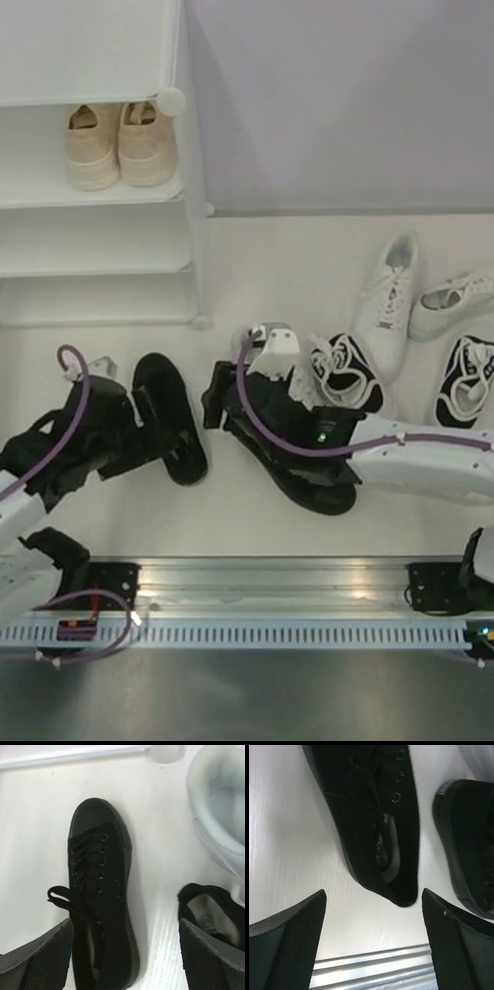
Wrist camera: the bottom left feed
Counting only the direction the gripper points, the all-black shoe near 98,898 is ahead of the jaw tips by 9.0cm.
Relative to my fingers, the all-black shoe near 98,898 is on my left.
